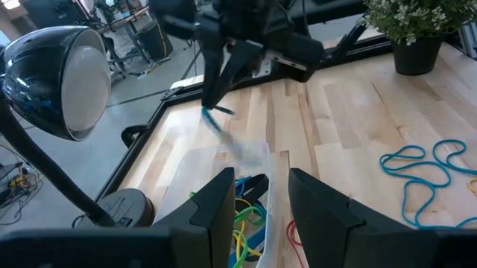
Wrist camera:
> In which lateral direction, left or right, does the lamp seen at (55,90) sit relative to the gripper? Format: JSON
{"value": "left"}
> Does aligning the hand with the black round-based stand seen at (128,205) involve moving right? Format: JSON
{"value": false}
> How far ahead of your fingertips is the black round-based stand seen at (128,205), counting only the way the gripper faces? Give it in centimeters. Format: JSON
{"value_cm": 24.3}
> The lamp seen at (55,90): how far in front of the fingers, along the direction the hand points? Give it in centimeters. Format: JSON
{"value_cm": 12.6}
